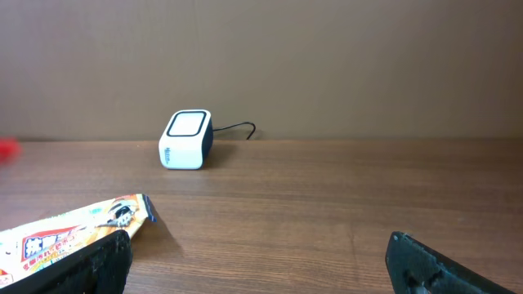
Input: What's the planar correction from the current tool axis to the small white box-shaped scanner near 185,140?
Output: 14.4 cm to the left, 13.1 cm down
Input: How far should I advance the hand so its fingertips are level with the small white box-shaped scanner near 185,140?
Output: Approximately 39.9 cm
